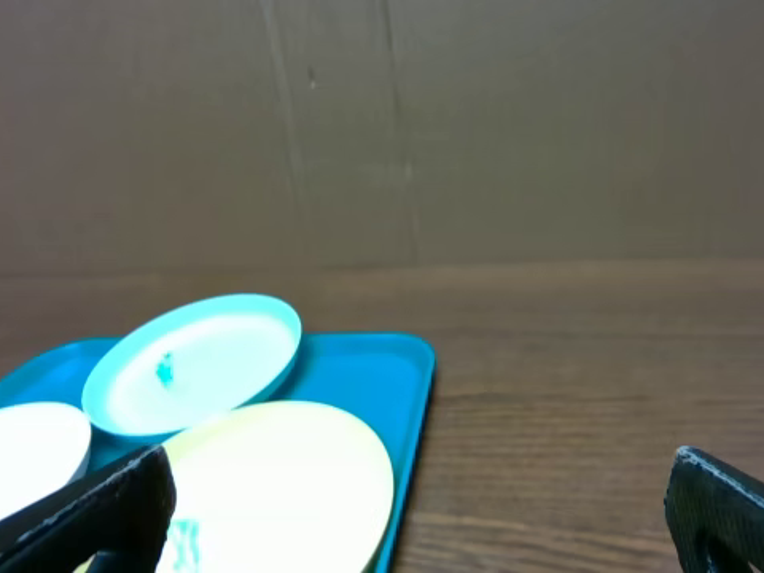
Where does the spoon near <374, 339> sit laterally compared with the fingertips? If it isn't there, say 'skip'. skip
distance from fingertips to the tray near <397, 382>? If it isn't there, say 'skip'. 333 mm.
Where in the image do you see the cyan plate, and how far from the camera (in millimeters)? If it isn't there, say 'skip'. <193, 366>, 477 mm
